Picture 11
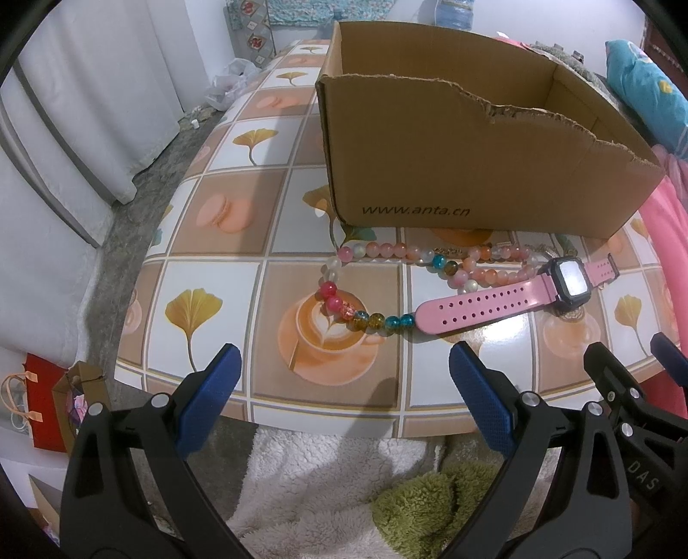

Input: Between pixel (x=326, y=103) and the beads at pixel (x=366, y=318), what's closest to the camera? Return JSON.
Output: {"estimate": "pixel (x=326, y=103)"}
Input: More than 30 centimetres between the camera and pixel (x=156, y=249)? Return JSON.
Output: {"estimate": false}
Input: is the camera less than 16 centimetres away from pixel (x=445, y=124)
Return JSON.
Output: {"estimate": true}
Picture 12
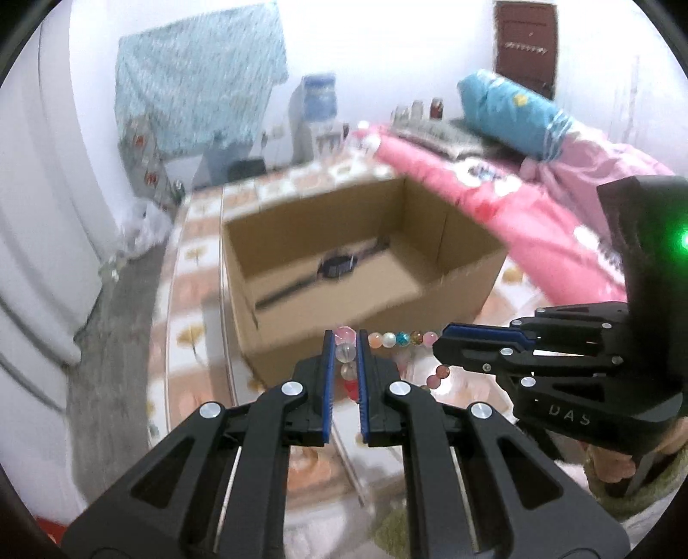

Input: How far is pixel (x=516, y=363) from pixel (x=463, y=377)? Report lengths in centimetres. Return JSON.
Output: {"estimate_cm": 19.0}
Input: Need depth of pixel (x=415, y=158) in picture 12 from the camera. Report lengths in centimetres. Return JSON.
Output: {"estimate_cm": 64.7}
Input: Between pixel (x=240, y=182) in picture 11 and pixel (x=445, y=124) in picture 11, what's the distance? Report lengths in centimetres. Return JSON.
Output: {"estimate_cm": 18.6}
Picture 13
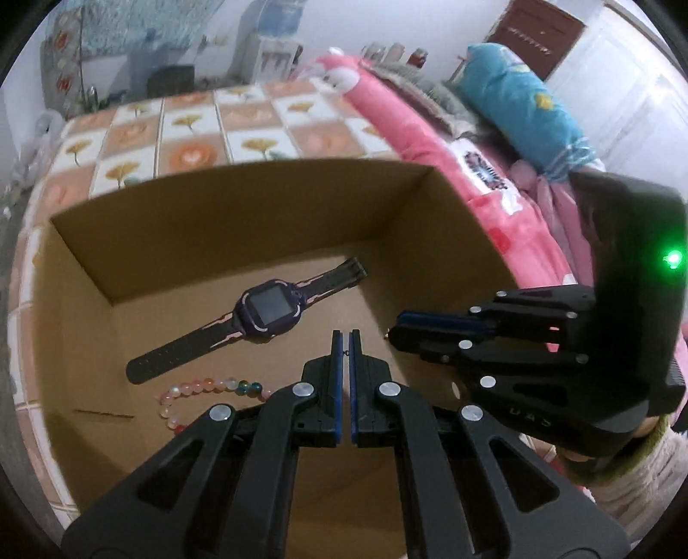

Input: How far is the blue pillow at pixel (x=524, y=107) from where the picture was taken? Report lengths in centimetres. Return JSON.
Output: {"estimate_cm": 48.5}
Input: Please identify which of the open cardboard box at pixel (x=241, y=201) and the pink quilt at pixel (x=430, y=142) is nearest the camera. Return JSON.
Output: {"estimate": "open cardboard box"}
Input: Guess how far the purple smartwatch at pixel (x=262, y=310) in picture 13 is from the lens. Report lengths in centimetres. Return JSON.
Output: {"estimate_cm": 19.8}
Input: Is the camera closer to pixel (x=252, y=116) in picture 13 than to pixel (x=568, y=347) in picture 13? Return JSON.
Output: {"estimate": false}
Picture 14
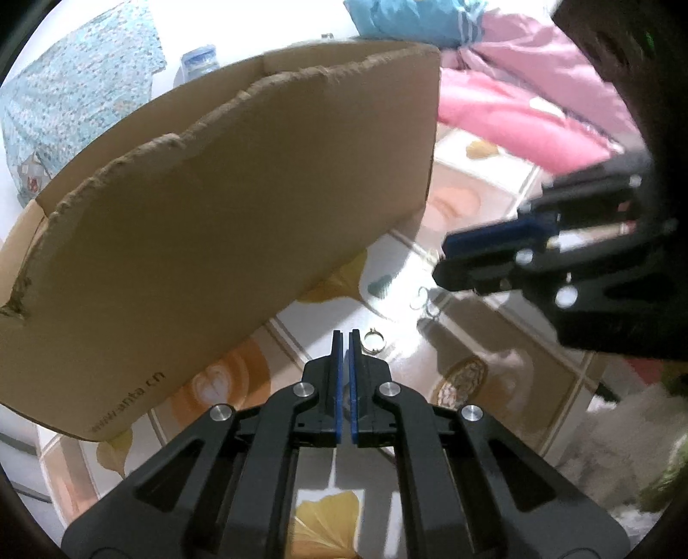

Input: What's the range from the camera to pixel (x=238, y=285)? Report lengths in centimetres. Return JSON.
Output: {"estimate_cm": 11.1}
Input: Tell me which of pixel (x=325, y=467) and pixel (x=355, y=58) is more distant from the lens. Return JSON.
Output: {"estimate": "pixel (x=355, y=58)"}
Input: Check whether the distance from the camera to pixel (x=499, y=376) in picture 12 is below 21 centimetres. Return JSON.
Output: {"estimate": true}
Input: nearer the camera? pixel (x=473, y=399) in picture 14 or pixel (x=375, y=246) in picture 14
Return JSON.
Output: {"estimate": "pixel (x=473, y=399) in picture 14"}
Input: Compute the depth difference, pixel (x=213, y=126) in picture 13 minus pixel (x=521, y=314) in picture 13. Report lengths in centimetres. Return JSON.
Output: {"estimate_cm": 18.1}
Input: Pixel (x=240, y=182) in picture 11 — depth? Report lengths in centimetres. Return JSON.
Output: {"estimate_cm": 22.2}
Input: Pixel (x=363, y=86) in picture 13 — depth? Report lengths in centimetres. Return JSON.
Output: {"estimate_cm": 45.0}
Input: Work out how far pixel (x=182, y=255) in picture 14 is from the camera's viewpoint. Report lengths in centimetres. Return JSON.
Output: {"estimate_cm": 8.1}
